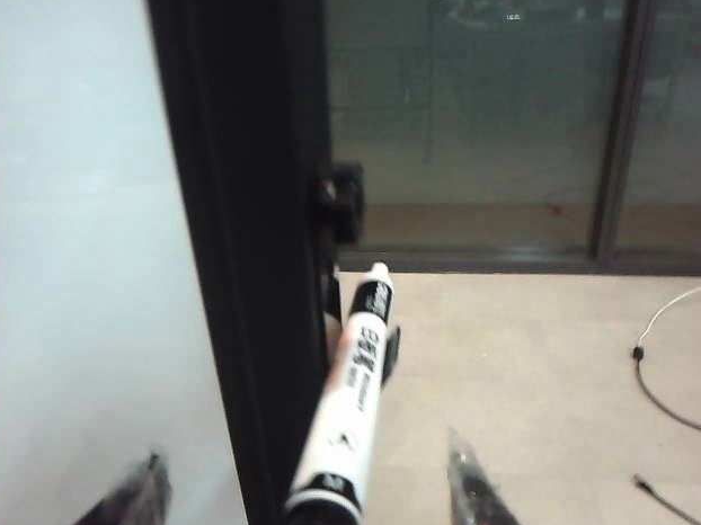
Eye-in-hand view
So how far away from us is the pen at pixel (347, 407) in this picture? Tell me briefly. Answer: Close to 0.12m.
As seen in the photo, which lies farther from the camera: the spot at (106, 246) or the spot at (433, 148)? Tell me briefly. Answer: The spot at (433, 148) is the more distant one.
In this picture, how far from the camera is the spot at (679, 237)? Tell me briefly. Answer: That's 1.74m.
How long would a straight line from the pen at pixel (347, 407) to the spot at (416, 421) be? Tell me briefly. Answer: 1.17m or so.
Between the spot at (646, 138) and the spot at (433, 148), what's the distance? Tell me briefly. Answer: Best guess: 0.66m.
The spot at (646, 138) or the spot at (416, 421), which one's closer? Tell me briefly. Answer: The spot at (416, 421) is the nearer one.
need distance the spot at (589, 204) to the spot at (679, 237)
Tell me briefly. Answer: Close to 0.31m.
